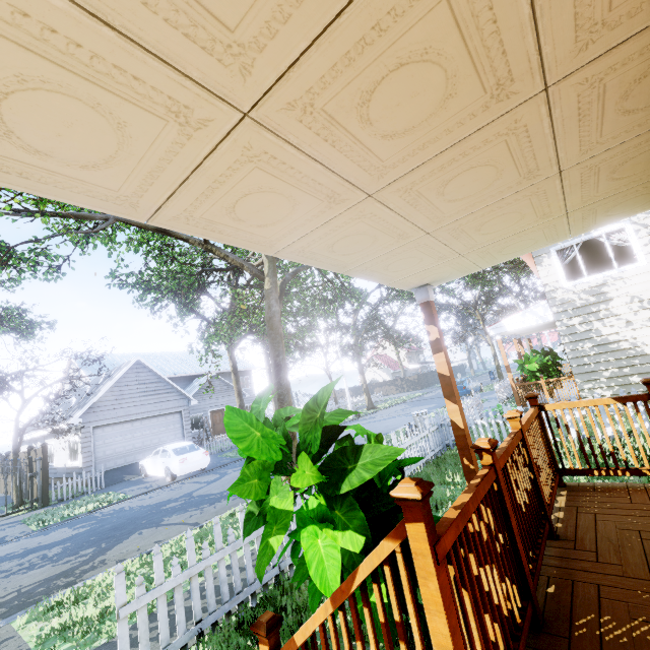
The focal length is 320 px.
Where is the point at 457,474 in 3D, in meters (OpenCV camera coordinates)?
(2.87, 3.24, 7.04)

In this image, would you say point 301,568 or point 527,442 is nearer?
point 301,568

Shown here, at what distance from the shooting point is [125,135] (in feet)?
4.42

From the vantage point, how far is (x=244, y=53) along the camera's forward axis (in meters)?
1.12

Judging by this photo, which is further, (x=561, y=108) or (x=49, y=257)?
(x=49, y=257)

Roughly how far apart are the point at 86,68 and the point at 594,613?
3.68 metres

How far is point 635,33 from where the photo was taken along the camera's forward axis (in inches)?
53.0

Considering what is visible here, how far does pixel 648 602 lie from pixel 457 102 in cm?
309

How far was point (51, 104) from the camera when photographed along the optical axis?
3.82 ft

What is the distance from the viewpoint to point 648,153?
2.32 meters

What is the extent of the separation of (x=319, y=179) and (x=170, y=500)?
42.2 feet

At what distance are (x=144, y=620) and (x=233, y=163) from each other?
14.4ft

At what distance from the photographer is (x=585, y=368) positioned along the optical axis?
10102 millimetres

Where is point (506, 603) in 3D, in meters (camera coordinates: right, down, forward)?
(0.97, 1.48, 1.73)

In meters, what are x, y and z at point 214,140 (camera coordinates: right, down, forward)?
(-0.50, -0.83, 1.46)

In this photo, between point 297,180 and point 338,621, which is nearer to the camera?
point 297,180

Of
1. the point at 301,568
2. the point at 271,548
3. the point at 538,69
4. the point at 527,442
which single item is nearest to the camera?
the point at 538,69

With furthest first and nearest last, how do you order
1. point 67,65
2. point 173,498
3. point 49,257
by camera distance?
point 173,498, point 49,257, point 67,65

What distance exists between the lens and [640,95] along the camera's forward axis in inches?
67.7

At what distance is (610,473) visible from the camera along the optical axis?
3.57 meters

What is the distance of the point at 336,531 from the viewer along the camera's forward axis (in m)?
1.81

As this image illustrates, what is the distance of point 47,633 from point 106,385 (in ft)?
54.9

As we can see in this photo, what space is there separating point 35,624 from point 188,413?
17.5 meters
